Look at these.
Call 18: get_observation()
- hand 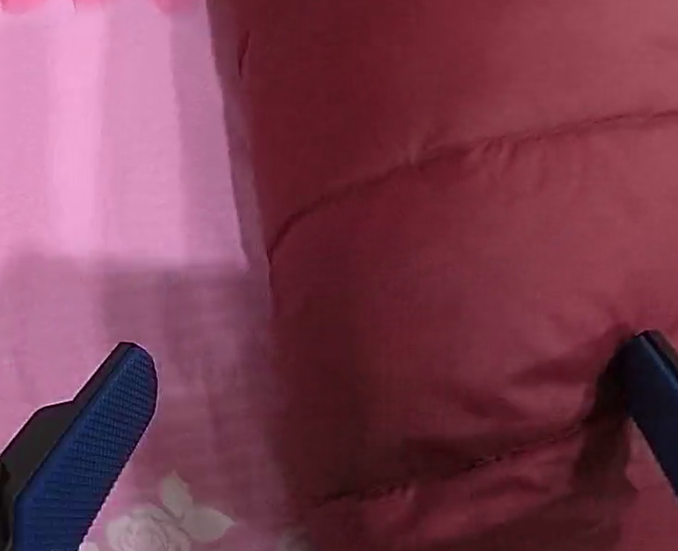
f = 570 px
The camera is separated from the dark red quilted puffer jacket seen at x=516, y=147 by 5 inches.
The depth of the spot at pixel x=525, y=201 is 5 inches.
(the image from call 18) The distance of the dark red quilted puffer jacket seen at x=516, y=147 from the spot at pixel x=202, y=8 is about 6 inches.
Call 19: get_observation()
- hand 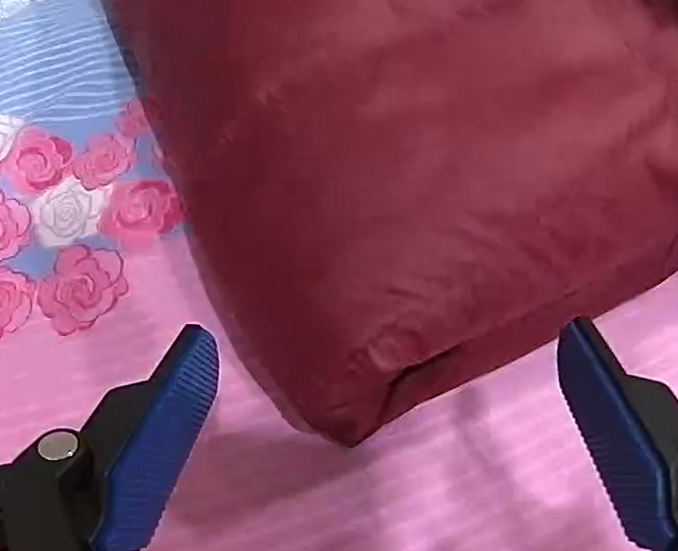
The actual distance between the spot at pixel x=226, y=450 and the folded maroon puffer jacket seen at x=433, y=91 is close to 5 inches.
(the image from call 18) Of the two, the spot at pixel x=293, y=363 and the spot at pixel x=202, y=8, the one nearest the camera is the spot at pixel x=293, y=363.
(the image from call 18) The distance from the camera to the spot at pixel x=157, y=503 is 6 inches.
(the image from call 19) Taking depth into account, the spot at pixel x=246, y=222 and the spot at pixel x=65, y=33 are 8 inches apart.
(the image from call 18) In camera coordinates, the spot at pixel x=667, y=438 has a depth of 3 inches.
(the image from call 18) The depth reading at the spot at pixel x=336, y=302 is 5 inches.
